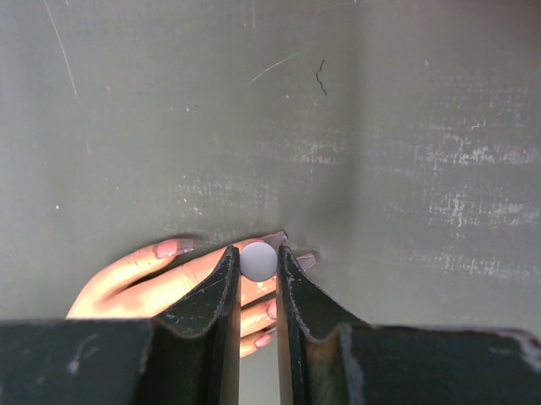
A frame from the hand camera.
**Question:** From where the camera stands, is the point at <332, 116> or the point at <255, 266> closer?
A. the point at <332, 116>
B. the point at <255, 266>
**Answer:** B.

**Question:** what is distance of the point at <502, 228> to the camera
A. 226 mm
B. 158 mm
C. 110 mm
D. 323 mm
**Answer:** B.

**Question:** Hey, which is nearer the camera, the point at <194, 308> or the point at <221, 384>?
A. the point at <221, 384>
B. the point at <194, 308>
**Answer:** A.

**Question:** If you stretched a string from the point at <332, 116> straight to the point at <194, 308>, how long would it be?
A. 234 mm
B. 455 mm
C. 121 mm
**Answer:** C.

